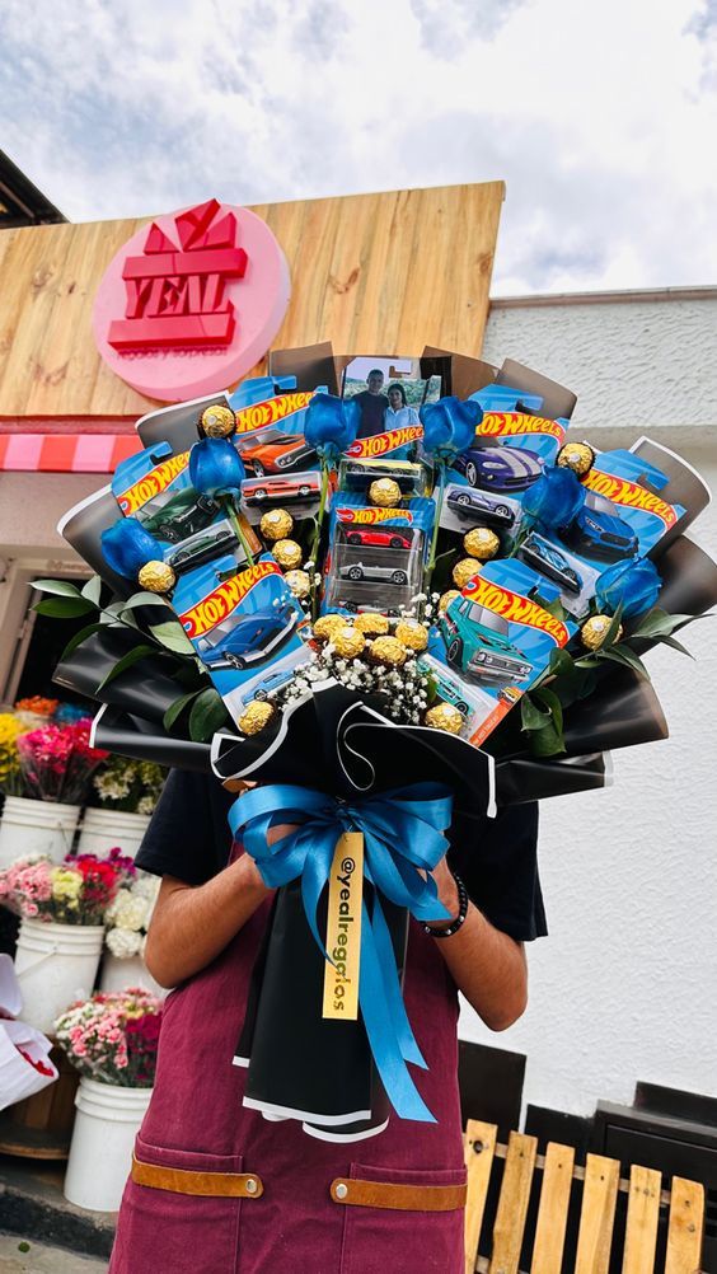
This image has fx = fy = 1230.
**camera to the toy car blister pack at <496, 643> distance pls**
1.074 m

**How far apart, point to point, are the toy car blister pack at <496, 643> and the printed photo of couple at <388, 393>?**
0.286 m

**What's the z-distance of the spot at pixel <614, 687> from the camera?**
1.103 m

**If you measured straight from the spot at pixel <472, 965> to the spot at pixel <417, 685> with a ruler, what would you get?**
0.274 m

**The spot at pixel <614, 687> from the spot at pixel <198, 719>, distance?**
0.372 m

